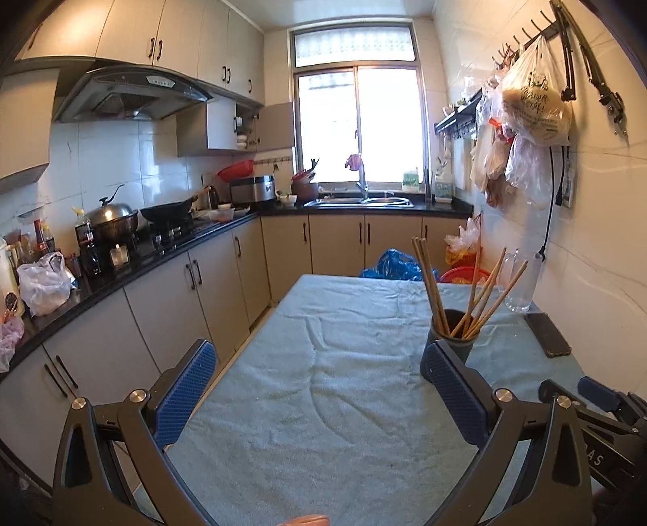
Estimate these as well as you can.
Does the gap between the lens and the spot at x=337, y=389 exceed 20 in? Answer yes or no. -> No.
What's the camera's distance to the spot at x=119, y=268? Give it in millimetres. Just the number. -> 732
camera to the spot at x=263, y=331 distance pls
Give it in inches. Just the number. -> 19.7
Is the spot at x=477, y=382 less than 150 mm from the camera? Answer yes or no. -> Yes.
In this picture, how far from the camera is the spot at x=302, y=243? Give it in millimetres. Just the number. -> 1709
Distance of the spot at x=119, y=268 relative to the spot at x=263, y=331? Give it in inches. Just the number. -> 28.2
